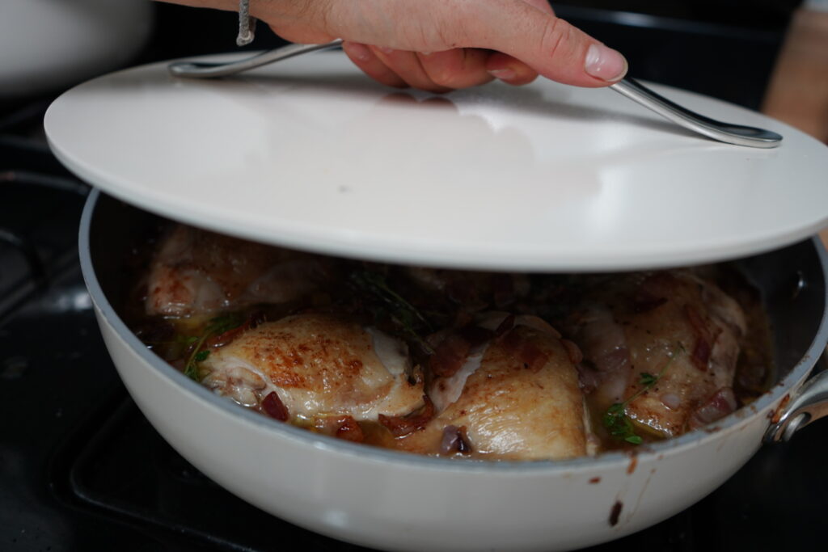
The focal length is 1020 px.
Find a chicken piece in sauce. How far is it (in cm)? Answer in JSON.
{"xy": [317, 369], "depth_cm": 40.9}
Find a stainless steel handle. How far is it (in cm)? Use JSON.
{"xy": [619, 88], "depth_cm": 42.6}
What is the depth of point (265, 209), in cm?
32.3
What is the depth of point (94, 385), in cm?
48.7
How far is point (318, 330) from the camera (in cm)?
42.3
